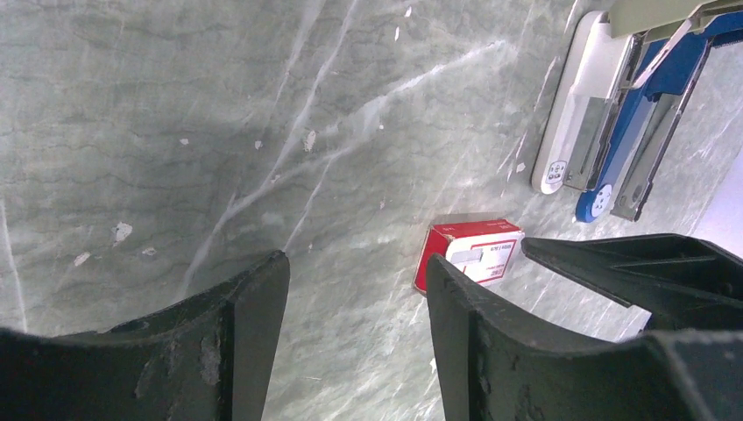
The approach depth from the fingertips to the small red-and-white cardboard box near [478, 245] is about 0.037 m.
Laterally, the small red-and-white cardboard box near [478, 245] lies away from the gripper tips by 0.065 m right.
